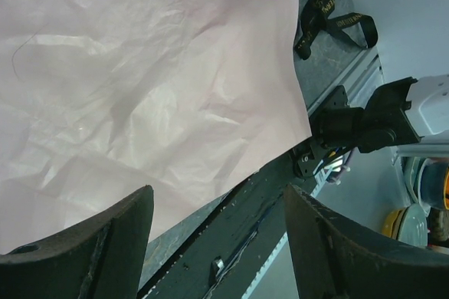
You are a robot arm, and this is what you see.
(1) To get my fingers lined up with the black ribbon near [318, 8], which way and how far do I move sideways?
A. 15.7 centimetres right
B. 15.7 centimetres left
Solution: A.
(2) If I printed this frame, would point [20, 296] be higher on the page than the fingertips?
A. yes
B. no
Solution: B.
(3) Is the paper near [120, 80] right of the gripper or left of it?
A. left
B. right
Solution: A.
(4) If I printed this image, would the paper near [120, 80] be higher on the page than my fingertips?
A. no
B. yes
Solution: B.
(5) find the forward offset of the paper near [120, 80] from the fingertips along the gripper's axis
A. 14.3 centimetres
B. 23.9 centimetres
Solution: A.
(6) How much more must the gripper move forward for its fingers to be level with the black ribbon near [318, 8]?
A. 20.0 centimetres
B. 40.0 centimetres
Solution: B.
